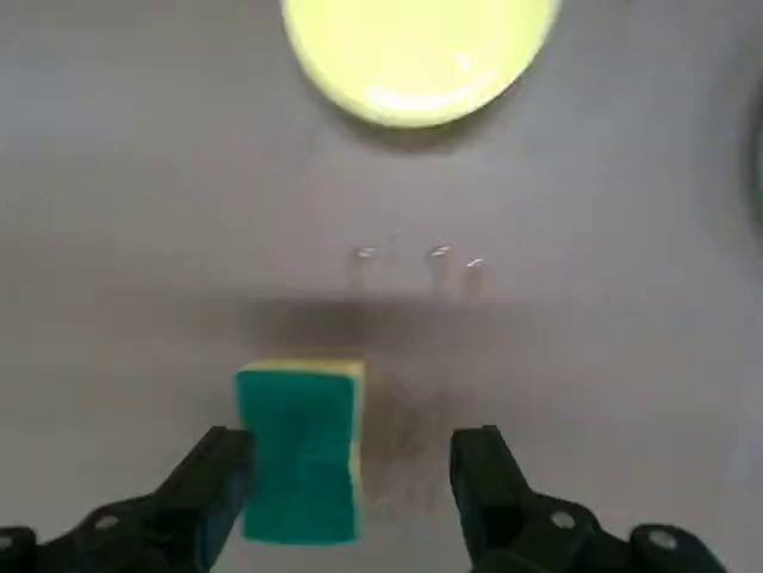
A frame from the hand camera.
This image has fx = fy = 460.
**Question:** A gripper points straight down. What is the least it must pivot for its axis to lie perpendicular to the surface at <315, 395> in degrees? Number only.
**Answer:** 2

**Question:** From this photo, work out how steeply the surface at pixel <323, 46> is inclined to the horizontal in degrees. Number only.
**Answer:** 64

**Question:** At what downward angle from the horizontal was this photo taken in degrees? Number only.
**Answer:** 81

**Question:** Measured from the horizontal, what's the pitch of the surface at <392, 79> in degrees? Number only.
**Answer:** 7

